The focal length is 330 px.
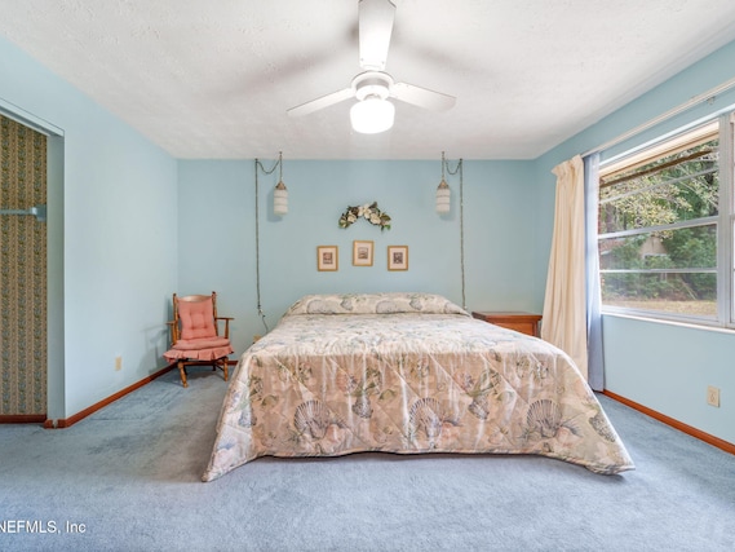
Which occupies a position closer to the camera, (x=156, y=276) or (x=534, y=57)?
(x=534, y=57)

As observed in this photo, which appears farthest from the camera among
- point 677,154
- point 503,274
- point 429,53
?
point 503,274

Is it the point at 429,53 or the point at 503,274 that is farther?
the point at 503,274

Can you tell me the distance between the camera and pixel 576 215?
315 cm

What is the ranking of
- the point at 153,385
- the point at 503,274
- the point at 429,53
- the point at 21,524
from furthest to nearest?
the point at 503,274
the point at 153,385
the point at 429,53
the point at 21,524

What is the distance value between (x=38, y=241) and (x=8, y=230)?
220mm

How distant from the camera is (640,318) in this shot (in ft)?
8.81

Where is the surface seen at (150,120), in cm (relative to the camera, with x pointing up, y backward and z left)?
(138, -287, 193)

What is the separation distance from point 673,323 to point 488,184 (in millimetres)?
2296

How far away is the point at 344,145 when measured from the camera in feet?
11.4

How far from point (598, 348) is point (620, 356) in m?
0.19

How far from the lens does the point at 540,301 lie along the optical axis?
3974 millimetres

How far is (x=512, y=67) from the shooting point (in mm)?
2233

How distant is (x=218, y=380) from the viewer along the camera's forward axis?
3297mm

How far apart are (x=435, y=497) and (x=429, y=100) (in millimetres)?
2138

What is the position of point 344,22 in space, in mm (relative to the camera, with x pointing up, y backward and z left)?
(1355, -1765, 129)

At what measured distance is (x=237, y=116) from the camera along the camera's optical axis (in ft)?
9.25

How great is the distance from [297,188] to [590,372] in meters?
3.54

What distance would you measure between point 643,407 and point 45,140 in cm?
487

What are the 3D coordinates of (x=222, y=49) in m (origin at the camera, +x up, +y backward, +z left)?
(1.37, -1.97, 0.88)

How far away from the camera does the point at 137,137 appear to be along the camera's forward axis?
309 centimetres

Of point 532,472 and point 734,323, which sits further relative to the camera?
point 734,323

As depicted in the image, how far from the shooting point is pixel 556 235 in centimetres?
347
